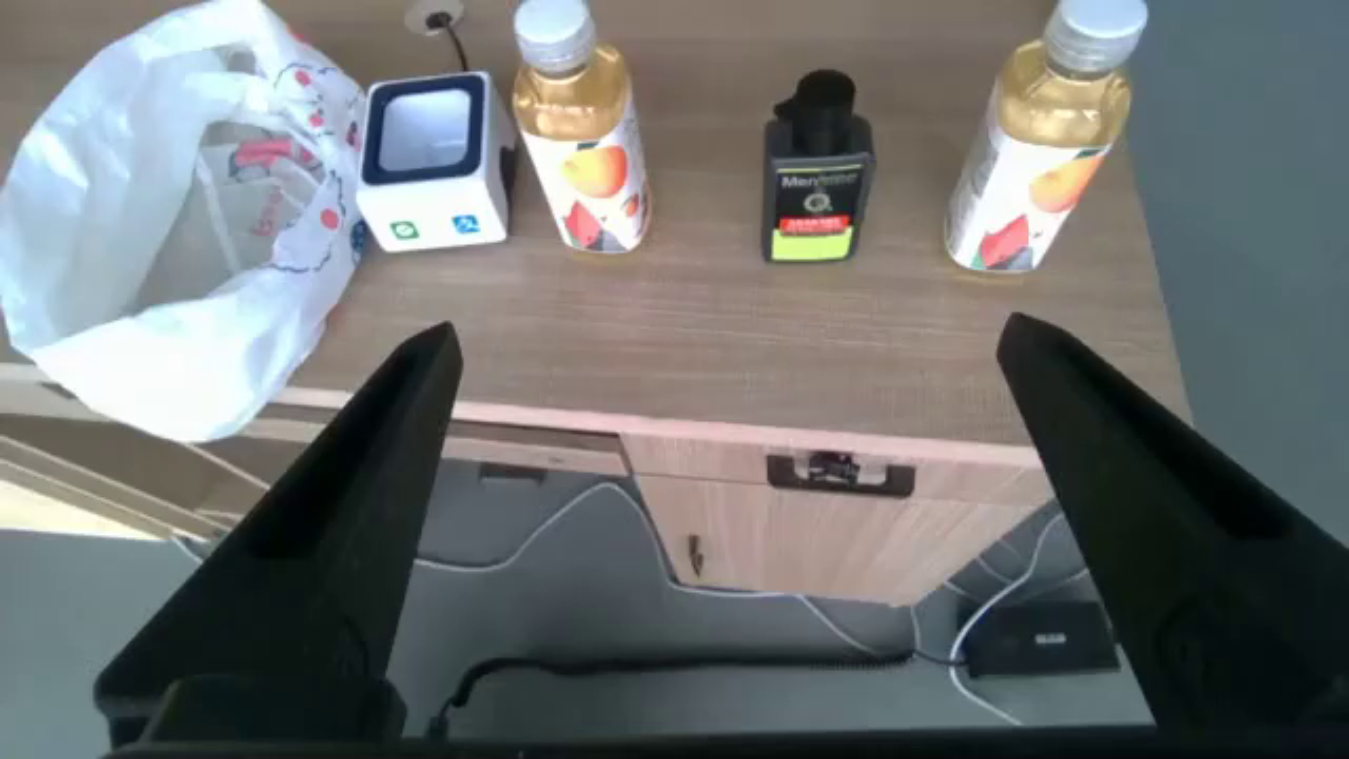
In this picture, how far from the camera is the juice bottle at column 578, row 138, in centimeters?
38.3
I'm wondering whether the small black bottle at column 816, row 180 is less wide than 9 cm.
yes
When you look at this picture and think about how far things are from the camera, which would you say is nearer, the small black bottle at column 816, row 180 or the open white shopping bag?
small black bottle
